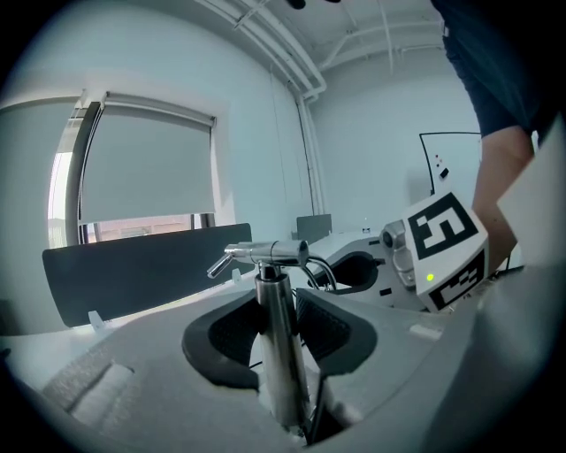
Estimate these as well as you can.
1. Determine the distance from the spot at pixel (194, 116) to the spot at pixel (273, 173).
A. 27.1 in B. 107.2 in C. 53.8 in
A
2. Give me the range from the camera to the spot at pixel (236, 219).
A. 26.8 in B. 47.0 in
A
3. What's the depth to the spot at pixel (180, 199)?
A. 23.6 in B. 47.6 in
A
4. What's the camera depth reading for the spot at pixel (194, 116)?
A. 49.9 in B. 101.9 in C. 24.5 in D. 207.8 in
C
5. Depth ordering question: the spot at pixel (273, 173) in front of the spot at pixel (318, 192) relative to the camera?
A. Yes B. No
A
